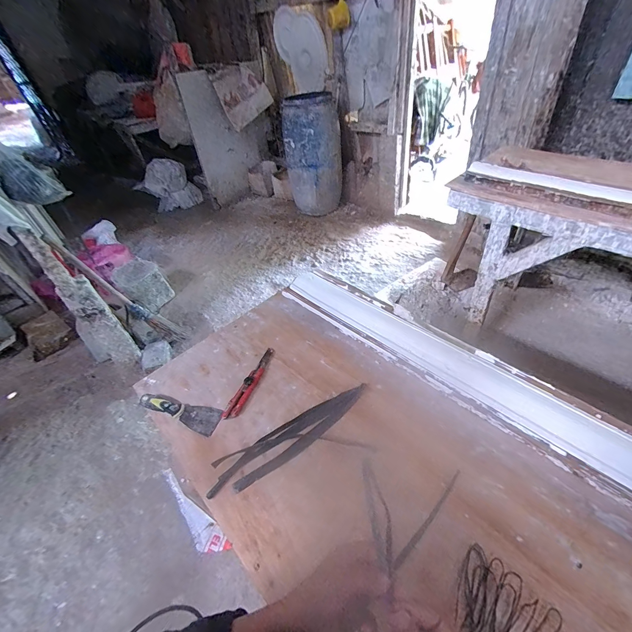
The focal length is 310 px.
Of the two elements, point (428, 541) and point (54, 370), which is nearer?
point (428, 541)

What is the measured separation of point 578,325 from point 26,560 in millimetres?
2767

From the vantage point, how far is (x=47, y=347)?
2025 mm

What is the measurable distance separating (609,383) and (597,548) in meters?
1.606

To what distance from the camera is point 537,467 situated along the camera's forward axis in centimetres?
51.7

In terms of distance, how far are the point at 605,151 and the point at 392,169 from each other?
4.259ft

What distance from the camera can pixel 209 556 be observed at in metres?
1.128

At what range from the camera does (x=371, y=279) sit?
7.309 feet

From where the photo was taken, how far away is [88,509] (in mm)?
1311

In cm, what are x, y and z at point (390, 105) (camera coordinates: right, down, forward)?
(52.8, -149.3, 220.3)

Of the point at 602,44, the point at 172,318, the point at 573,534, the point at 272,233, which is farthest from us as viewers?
the point at 272,233

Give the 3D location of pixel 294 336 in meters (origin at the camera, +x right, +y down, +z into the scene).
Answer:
(-0.055, 0.053, 0.795)

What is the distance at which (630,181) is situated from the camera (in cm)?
121.3

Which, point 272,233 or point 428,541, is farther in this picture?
point 272,233

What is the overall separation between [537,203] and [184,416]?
1327mm

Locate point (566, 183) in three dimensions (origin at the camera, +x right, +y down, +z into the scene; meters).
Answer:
(0.891, -0.473, 1.105)

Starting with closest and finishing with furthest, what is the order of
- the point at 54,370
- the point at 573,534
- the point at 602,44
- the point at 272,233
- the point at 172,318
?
the point at 573,534
the point at 602,44
the point at 54,370
the point at 172,318
the point at 272,233

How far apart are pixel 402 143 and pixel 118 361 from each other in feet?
7.974

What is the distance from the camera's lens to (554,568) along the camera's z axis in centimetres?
42.9

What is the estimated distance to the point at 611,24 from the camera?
1404 millimetres

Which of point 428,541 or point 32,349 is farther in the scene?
point 32,349

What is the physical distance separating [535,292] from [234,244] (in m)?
2.293

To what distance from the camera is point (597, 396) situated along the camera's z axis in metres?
1.616
